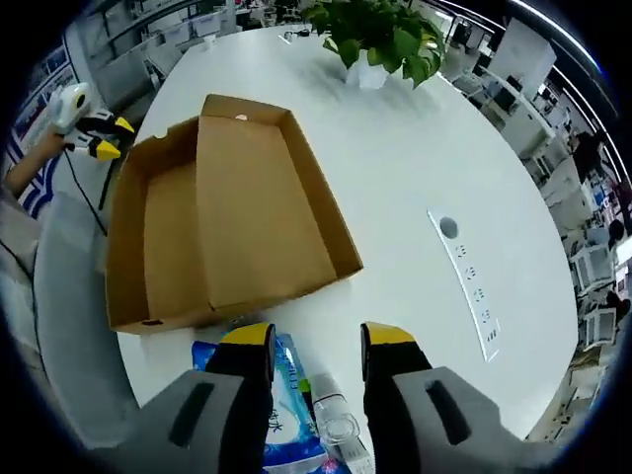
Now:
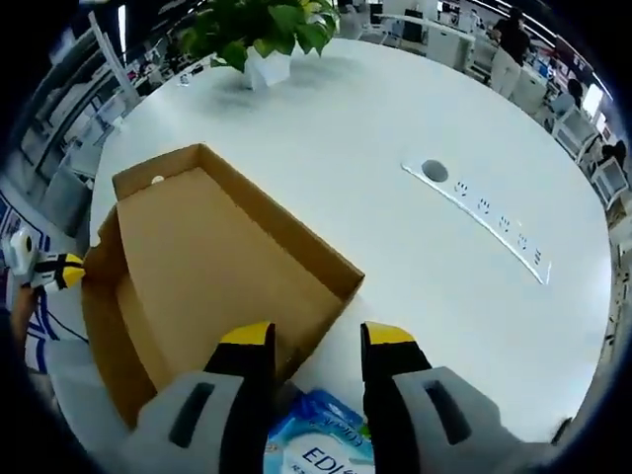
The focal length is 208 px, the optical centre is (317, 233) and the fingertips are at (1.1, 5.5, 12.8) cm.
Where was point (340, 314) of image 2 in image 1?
[329, 284]
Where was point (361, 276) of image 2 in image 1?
[361, 267]
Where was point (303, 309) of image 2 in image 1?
[310, 270]
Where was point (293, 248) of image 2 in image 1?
[323, 225]
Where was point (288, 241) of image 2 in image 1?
[322, 219]
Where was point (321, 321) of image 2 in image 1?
[317, 282]
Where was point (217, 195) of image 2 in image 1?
[284, 156]
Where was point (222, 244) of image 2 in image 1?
[274, 195]
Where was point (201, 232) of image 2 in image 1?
[262, 178]
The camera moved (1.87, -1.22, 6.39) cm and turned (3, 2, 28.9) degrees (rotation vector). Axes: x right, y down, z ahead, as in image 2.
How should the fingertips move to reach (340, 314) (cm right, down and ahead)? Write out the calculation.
In image 1: (329, 284)
Lens distortion: too large to triangulate
Estimated depth ~ 15.8 cm
Right of the camera ~ 1.9 cm
Down from the camera ~ 6.5 cm
Offset = (right, down, depth) - fingertips = (1.9, 6.5, 15.8) - (1.1, 5.5, 12.8) = (0.8, 1.0, 3.0) cm
Would closing now pinch that exact spot? no
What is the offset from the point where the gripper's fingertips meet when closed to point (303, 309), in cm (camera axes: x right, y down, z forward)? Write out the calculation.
In image 1: (310, 270)
Lens distortion: too large to triangulate
Estimated depth ~ 17.8 cm
Right of the camera ~ -1.2 cm
Down from the camera ~ 6.8 cm
Offset = (right, down, depth) - fingertips = (-1.2, 6.8, 17.8) - (1.1, 5.5, 12.8) = (-2.3, 1.3, 5.0) cm
Would closing now pinch that exact spot? no
